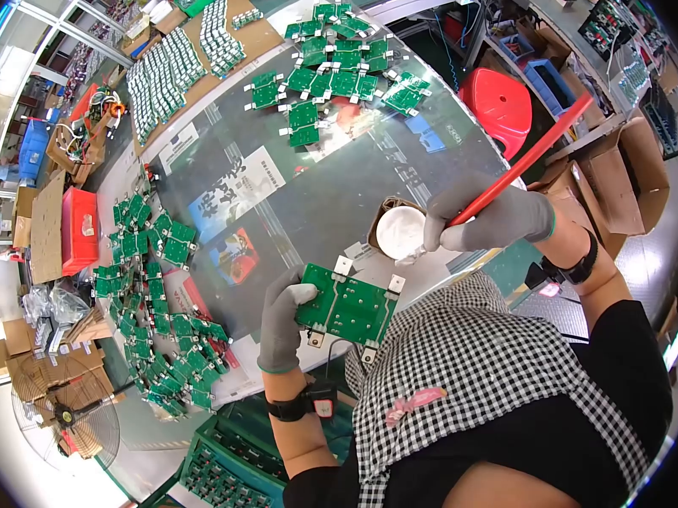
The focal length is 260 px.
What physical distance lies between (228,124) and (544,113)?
1666 mm

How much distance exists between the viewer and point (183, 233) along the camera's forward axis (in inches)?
23.89

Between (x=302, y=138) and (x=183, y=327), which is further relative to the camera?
(x=183, y=327)

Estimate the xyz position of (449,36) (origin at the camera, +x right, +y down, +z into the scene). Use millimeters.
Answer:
(713, -1332, 1084)

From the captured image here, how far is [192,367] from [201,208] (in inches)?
18.06

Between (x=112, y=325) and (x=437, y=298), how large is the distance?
110.9 centimetres

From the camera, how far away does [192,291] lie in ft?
2.10

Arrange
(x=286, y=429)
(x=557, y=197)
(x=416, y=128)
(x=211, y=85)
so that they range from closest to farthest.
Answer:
1. (x=286, y=429)
2. (x=416, y=128)
3. (x=211, y=85)
4. (x=557, y=197)

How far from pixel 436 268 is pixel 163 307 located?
747mm

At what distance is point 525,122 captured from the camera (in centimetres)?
75.1

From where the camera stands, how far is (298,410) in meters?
0.31

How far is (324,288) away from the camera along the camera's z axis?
300 mm

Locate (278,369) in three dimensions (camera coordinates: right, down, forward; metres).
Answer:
(-0.074, 0.145, 0.298)

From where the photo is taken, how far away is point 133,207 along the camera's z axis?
0.63 m

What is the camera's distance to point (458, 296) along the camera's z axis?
0.42 m

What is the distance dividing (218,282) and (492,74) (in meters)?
1.24

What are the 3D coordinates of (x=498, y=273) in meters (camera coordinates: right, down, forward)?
(0.896, 0.120, 1.269)

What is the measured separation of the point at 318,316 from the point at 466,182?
21.4 centimetres

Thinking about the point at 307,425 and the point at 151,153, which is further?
the point at 151,153

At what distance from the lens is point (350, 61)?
20.24 inches

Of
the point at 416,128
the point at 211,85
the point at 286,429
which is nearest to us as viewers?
the point at 286,429

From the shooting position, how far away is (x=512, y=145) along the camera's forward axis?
842 millimetres

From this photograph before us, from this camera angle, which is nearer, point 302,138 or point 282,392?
point 282,392
